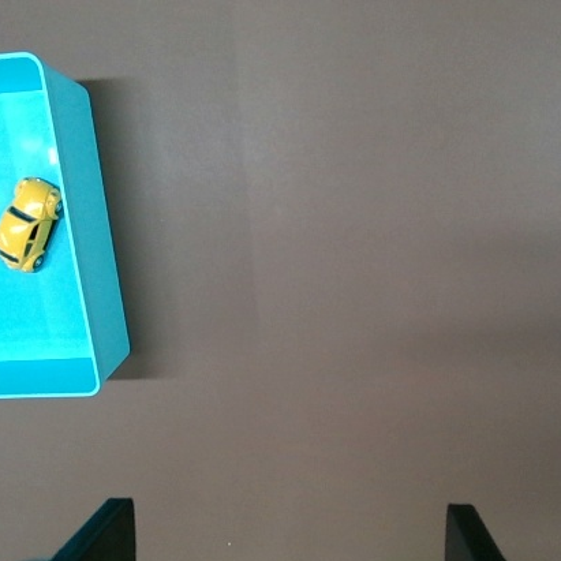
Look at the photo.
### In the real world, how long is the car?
It's 10.4 cm long.

